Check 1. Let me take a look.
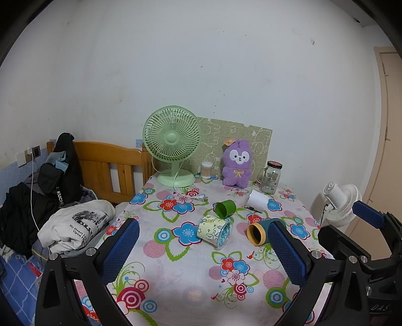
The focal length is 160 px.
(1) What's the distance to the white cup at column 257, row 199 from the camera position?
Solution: 50.4 centimetres
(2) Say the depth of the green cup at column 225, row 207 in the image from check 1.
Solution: 49.3 centimetres
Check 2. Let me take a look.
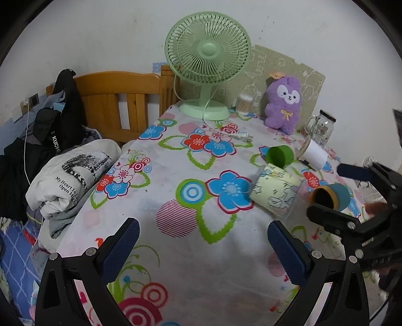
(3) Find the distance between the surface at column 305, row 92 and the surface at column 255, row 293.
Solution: 66.4 centimetres
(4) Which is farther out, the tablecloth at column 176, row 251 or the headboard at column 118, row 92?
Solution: the headboard
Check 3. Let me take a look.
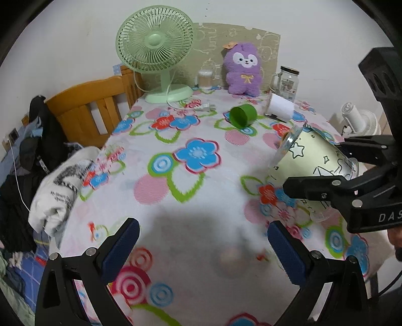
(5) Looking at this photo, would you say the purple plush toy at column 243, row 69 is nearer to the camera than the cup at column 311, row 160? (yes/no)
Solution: no
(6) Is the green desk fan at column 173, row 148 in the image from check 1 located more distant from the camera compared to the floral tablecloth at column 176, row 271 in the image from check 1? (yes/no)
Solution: yes
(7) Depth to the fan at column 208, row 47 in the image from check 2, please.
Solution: 26.6 centimetres
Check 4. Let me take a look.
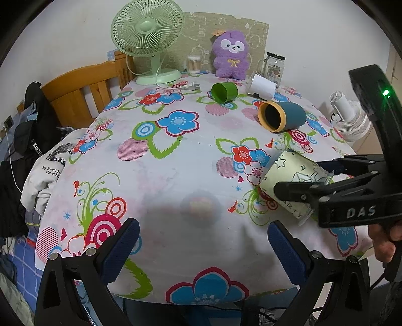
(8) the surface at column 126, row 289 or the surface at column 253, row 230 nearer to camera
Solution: the surface at column 126, row 289
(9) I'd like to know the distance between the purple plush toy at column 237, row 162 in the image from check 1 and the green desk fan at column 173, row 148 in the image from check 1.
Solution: 29.3 centimetres
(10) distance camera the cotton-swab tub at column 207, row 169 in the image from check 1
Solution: 73.8 centimetres
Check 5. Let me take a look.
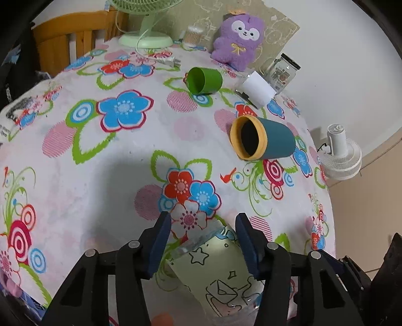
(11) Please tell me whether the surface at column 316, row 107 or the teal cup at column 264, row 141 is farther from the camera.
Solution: the surface at column 316, row 107
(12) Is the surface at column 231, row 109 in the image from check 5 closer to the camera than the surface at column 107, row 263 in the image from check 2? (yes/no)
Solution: no
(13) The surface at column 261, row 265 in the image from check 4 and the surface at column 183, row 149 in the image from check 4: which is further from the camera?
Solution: the surface at column 183, row 149 in the image from check 4
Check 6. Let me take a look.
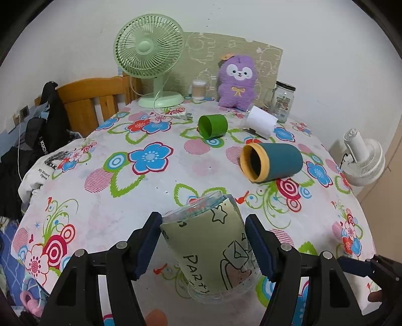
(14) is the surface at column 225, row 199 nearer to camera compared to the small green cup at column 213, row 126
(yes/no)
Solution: yes
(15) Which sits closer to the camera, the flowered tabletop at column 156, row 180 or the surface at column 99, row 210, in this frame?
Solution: the surface at column 99, row 210
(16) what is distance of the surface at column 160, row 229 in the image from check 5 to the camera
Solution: 9.0 centimetres
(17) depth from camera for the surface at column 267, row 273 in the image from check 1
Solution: 28.0 centimetres
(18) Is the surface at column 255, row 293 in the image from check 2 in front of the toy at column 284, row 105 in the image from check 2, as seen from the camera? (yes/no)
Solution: yes
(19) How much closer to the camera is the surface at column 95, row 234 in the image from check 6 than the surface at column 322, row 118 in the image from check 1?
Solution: 48.7 centimetres
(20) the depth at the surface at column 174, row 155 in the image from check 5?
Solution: 18.5 centimetres
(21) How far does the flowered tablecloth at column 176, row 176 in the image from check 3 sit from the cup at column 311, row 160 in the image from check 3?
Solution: 19.1 centimetres
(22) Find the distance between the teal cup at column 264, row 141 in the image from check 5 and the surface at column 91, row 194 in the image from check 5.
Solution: 20.9 centimetres
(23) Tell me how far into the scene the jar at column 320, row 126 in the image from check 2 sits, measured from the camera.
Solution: 40.8 centimetres
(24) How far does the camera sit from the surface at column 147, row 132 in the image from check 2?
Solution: 35.1 centimetres
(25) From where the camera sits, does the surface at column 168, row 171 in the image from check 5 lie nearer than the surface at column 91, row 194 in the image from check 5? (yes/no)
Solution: no
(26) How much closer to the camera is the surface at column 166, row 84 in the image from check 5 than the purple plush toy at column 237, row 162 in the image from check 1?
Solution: 43.1 centimetres
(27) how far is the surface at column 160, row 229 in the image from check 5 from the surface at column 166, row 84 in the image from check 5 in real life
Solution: 25.0 centimetres
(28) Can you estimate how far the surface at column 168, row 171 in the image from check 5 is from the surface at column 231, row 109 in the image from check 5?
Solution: 17.9 centimetres
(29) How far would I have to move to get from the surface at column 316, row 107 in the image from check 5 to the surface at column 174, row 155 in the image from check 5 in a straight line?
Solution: 75.7 centimetres
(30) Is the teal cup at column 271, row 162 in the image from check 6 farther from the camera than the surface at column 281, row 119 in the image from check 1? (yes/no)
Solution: no
